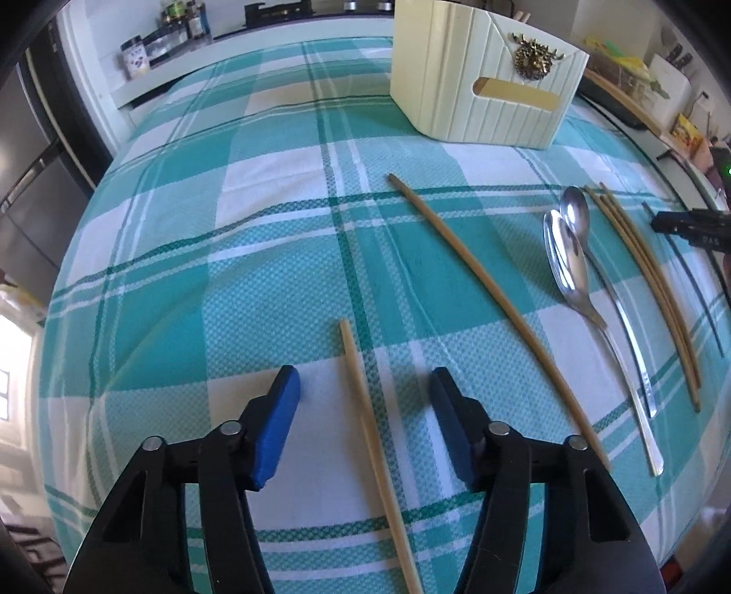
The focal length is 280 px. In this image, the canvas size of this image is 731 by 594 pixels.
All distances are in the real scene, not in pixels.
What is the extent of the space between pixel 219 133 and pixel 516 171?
0.282 metres

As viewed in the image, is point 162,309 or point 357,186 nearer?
point 162,309

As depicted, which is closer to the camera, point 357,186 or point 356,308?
point 356,308

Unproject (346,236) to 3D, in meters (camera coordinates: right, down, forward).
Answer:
(-0.009, -0.038, 0.157)

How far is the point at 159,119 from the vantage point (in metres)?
0.265

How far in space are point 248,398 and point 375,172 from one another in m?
0.162

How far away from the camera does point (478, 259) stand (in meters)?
0.152

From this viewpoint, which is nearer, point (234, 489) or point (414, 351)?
point (234, 489)

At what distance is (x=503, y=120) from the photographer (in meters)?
0.185

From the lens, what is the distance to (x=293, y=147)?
19.9 centimetres

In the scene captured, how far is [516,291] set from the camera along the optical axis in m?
0.143

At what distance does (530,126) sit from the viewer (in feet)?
0.620

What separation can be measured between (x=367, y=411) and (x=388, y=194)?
13.1cm

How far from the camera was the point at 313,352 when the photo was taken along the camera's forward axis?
12.7 centimetres

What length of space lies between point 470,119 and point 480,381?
20.1cm

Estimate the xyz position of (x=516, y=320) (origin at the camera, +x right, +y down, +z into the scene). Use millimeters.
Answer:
(81, 9, 133)

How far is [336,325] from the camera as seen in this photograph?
0.439 feet
